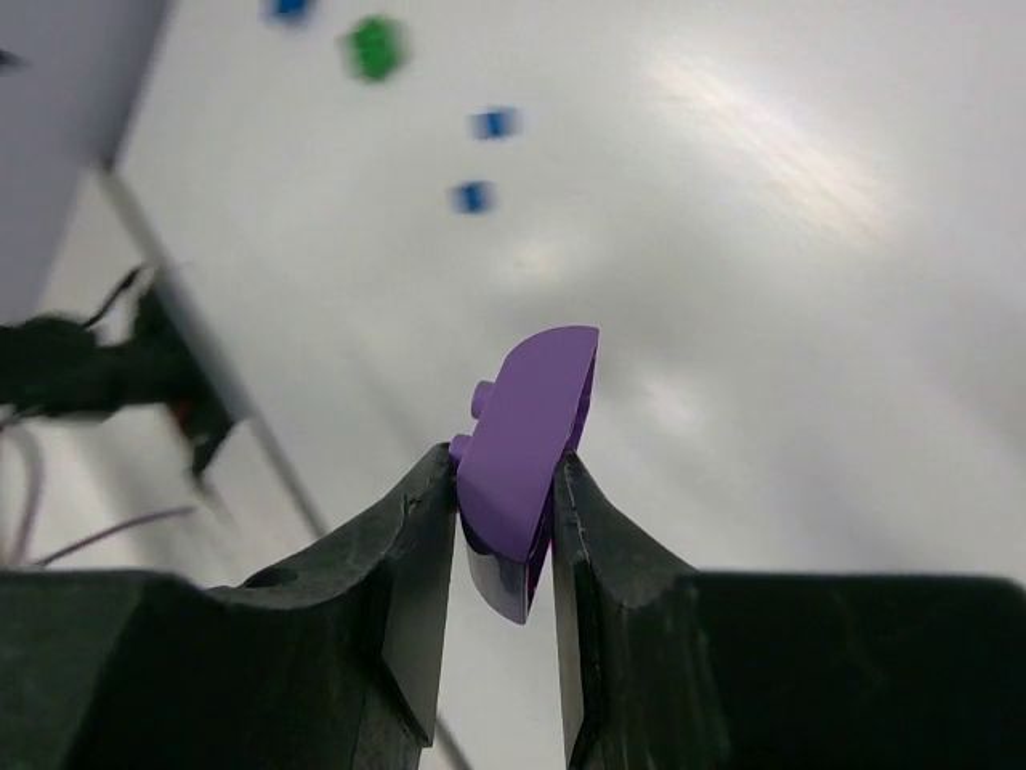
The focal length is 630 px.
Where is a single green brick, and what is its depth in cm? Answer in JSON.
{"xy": [372, 45], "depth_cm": 43.1}
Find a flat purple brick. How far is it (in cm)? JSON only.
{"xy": [529, 433], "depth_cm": 13.7}
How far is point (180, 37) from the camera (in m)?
0.61
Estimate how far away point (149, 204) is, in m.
0.65
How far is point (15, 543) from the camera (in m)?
0.90
